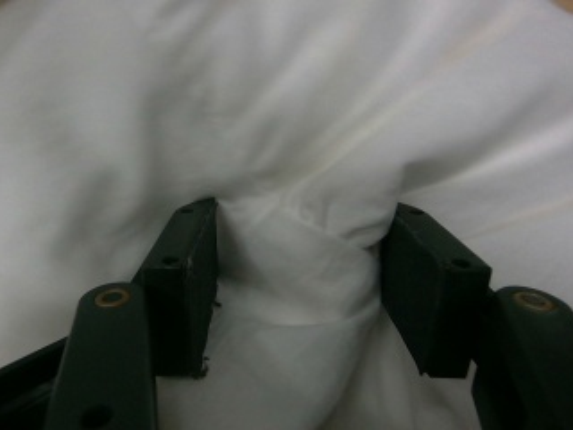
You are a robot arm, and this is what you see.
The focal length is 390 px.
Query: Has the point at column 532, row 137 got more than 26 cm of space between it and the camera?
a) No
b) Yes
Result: a)
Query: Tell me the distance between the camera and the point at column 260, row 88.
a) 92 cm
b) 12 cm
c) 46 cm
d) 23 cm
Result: b)
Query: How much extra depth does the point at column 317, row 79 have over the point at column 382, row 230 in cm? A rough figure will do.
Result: 2 cm
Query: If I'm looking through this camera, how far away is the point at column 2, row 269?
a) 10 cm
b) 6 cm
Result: a)
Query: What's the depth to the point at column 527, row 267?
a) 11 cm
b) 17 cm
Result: a)
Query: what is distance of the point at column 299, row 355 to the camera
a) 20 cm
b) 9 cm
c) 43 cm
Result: b)
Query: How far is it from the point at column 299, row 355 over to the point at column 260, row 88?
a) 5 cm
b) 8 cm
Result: b)
